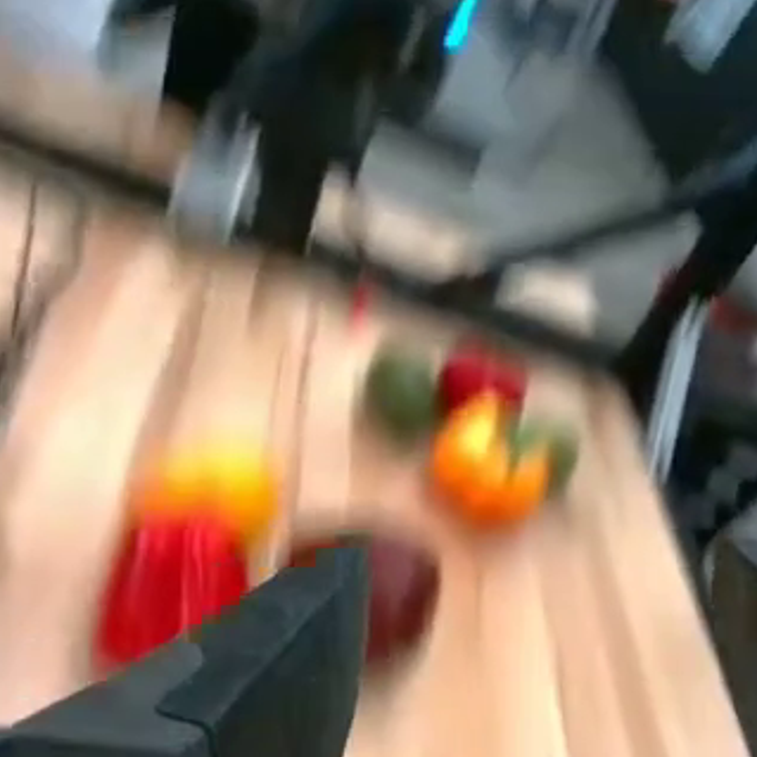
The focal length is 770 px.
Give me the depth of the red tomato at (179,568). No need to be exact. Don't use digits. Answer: Thirteen inches.
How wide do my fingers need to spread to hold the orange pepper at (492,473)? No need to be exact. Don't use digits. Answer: Three inches.
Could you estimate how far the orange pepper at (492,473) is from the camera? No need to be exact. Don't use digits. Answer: Twenty inches.
